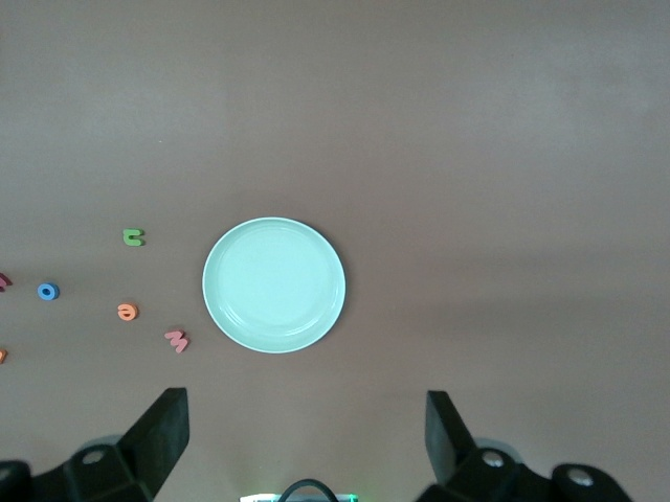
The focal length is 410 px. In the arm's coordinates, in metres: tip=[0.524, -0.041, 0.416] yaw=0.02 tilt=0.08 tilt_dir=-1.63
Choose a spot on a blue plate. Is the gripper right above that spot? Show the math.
Blue plate: at (273, 276)
Spot straight below the gripper: (328, 241)
Offset right in the picture: about -0.079 m
Offset up in the picture: about -0.054 m
Picture right, in the arm's axes = (cos(yaw), sin(yaw)) = (cos(0.02), sin(0.02)) = (1.000, 0.020)
Picture up, in the arm's axes = (-sin(yaw), cos(yaw)) = (-0.020, 1.000)
Move = offset right * picture right + offset up * picture up = -0.079 * (1.000, 0.020) + (-0.054) * (-0.020, 1.000) = (-0.078, -0.056) m
Target = tip + move = (0.524, -0.041) + (-0.078, -0.056) = (0.446, -0.097) m
Length of the move = sqrt((-0.078)^2 + (-0.056)^2) = 0.096 m
Lined up (within 0.02 m)? 0.096 >= 0.02, so no
